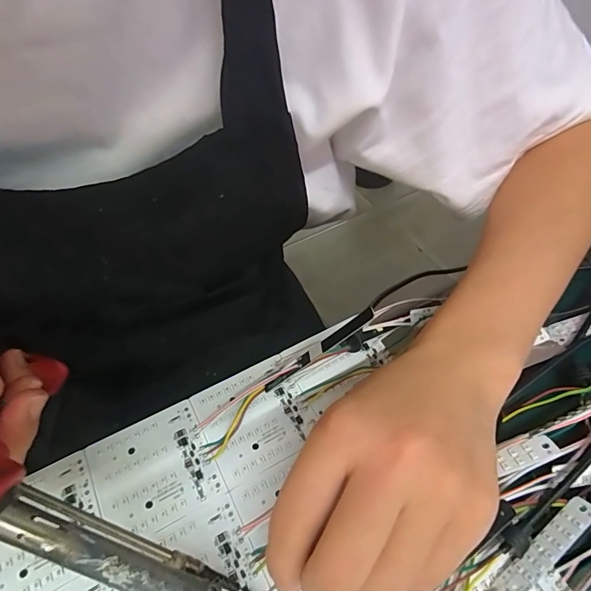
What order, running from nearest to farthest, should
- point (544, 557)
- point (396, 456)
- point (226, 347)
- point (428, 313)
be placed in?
point (396, 456), point (544, 557), point (428, 313), point (226, 347)

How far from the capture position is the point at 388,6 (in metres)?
0.178

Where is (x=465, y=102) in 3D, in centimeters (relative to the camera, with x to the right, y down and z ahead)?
(8.9, -9.9, 21.6)

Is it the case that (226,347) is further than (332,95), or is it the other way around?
(226,347)

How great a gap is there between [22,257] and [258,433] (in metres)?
0.146

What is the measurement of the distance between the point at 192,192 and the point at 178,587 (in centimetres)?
15.8

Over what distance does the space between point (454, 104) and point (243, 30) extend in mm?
111

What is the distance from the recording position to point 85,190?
164mm

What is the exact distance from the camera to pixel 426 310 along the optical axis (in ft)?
0.820

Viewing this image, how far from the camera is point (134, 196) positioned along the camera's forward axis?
0.577 ft

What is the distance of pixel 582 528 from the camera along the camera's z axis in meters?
0.165

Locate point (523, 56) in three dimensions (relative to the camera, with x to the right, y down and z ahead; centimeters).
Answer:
(11.5, -11.8, 20.8)

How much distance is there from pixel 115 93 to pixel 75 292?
108 mm

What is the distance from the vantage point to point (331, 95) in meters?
0.194

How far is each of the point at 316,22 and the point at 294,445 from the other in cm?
19.7

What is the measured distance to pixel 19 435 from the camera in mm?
178

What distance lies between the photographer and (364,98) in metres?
0.192

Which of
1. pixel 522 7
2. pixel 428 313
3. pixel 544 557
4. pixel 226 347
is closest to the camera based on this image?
pixel 544 557

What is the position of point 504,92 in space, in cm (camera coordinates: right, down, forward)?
(11.0, -10.5, 21.7)

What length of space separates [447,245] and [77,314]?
1.108 metres

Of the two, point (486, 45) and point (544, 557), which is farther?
point (486, 45)

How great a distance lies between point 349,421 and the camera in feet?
0.461

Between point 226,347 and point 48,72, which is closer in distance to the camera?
point 48,72
